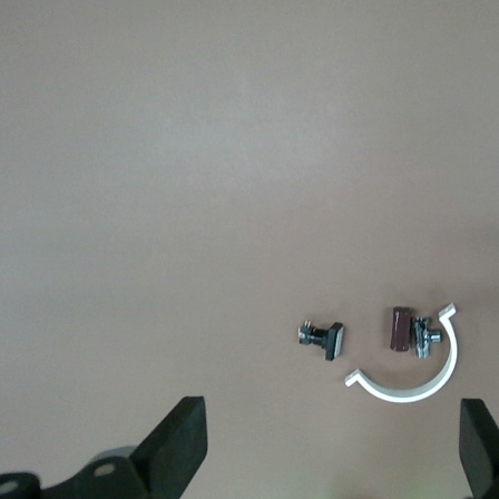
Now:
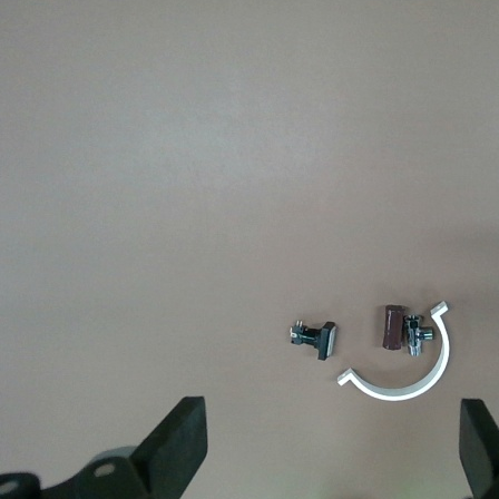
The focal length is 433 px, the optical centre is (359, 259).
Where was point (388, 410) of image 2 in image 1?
[395, 412]
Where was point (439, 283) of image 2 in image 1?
[447, 285]
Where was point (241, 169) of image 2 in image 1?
[249, 171]
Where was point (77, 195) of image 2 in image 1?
[91, 196]
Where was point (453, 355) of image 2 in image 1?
[462, 358]
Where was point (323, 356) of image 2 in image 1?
[330, 357]
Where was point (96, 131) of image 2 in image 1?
[109, 134]
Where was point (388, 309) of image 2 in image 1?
[395, 310]
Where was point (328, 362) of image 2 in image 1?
[335, 363]
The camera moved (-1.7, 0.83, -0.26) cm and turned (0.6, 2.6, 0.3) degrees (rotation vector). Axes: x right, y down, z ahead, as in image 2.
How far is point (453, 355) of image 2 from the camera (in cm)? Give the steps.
In image 1: (462, 358)
Lens distortion: small
Without the rotation = (462, 358) rotated by (-0.6, -2.6, -0.3) degrees = (442, 361)
Parallax in x = 442 - 453 = -11 px
Pixels from centre = 442 - 359 = 83 px
Depth = (focal length * move right - pixels from centre * move ahead) / parallax = (433 * (-1.7) - 83 * (-0.26)) / (-11) = (-736.1 - (-21.58)) / (-11) = -714.52 / (-11) = 65.0 cm
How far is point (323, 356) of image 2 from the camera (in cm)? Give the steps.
In image 1: (330, 357)
Lens distortion: small
Without the rotation = (330, 357) rotated by (-0.6, -2.6, -0.3) degrees = (311, 362)
Parallax in x = 311 - 323 = -12 px
Pixels from centre = 311 - 359 = -48 px
Depth = (focal length * move right - pixels from centre * move ahead) / parallax = (433 * (-1.7) - (-48) * (-0.26)) / (-12) = (-736.1 - 12.48) / (-12) = -748.58 / (-12) = 62.4 cm
